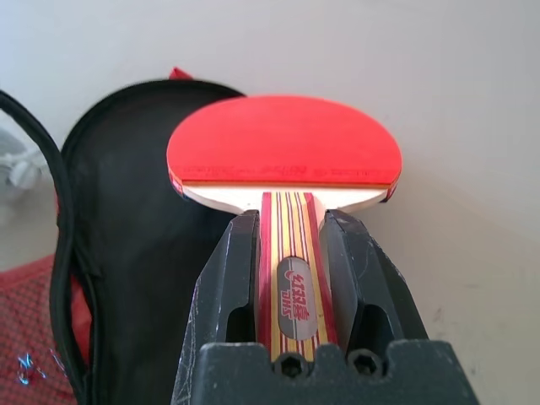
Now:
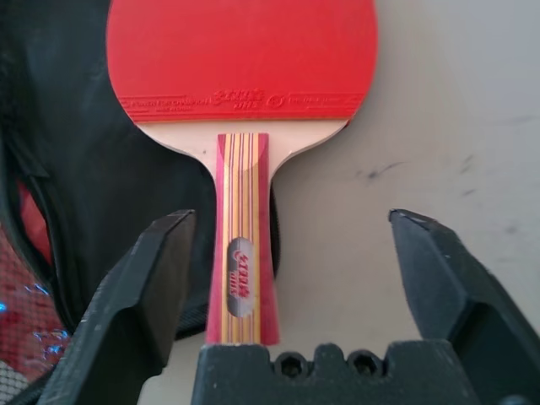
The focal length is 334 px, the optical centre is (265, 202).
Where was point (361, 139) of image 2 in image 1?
hidden
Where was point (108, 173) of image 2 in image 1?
[152, 279]
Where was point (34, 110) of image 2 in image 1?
[97, 215]
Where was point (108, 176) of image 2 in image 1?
[151, 282]
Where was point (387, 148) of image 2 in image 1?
hidden
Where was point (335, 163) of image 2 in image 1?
hidden
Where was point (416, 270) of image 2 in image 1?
on the gripper
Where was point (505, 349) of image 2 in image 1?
on the gripper
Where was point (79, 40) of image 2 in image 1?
[146, 167]
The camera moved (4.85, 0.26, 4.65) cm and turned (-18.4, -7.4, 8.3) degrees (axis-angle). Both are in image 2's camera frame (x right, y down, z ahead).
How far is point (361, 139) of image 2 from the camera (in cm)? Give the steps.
Same point in image 1: hidden, so can't triangulate
Estimated depth ≈ 18.6 cm
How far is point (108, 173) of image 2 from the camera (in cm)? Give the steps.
Same point in image 1: (152, 279)
Lens distortion: small
Without the rotation = (152, 279) rotated by (18.4, 7.4, -8.3) degrees = (205, 181)
Parallax in x = 205 - 108 = 97 px
Pixels from centre = 205 - 265 = -60 px
Depth = (focal length * move right - pixels from centre * move ahead) / parallax = (334 * 4.85 - (-60) * 4.65) / 97 = (1619.9 - (-279)) / 97 = 1898.9 / 97 = 19.6 cm
